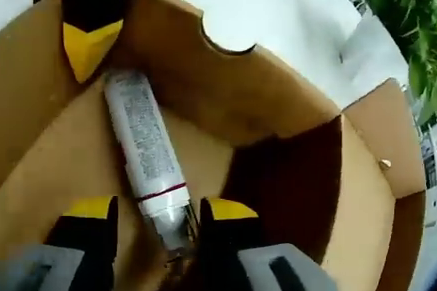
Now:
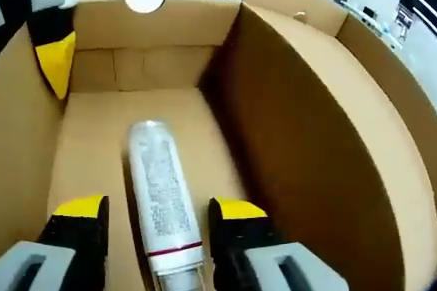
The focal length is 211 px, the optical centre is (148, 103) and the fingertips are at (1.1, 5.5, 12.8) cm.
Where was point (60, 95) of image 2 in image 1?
[80, 80]
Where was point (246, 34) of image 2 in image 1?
[312, 148]
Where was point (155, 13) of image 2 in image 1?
[229, 57]
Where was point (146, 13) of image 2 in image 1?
[219, 50]
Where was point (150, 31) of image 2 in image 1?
[213, 70]
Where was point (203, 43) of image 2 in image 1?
[265, 123]
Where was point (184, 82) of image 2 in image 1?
[223, 136]
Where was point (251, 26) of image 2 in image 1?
[324, 146]
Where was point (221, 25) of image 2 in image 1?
[296, 121]
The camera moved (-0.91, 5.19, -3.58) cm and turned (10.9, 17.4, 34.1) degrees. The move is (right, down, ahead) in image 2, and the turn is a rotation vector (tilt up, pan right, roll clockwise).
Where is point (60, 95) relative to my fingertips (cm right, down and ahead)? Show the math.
Match in image 1: (80, 80)
Lens distortion: small
Corrected for the turn = (80, 80) rotated by (-10.9, -17.4, -34.1) degrees = (12, 189)
Parallax in y = 189 − 95 = 94 px
Pixels from centre = 189 − 103 = 86 px
Depth = (focal length × move down − pixels from centre × move ahead) ÷ parallax = (211 × 5.19 − 86 × (-3.58)) ÷ 94 = (1095.09 − (-307.88)) ÷ 94 = 1402.97 ÷ 94 = 14.9 cm
Right of the camera ≈ -6.7 cm
Down from the camera ≈ -0.6 cm
From the fingertips = (right, down, depth) − fingertips = (-6.7, -0.6, 14.9) − (1.1, 5.5, 12.8) = (-7.8, -6.1, 2.1) cm
Would closing now pinch that exact spot? no
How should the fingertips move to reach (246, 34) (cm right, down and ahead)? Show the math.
Match in image 1: (312, 148)
Lens distortion: noticeable, but triangulation still works here
Corrected for the turn = (312, 148) rotated by (-10.9, -17.4, -34.1) degrees = (239, 108)
Parallax in y = 108 − 34 = 74 px
Pixels from centre = 108 − 103 = 5 px
Depth = (focal length × move down − pixels from centre × move ahead) ÷ parallax = (211 × 5.19 − 5 × (-3.58)) ÷ 74 = (1095.09 − (-17.9)) ÷ 74 = 1112.99 ÷ 74 = 15.0 cm
Right of the camera ≈ 7.8 cm
Down from the camera ≈ -5.6 cm
From the fingertips = (right, down, depth) − fingertips = (7.8, -5.6, 15.0) − (1.1, 5.5, 12.8) = (6.7, -11.1, 2.2) cm
Would closing now pinch that exact spot? no
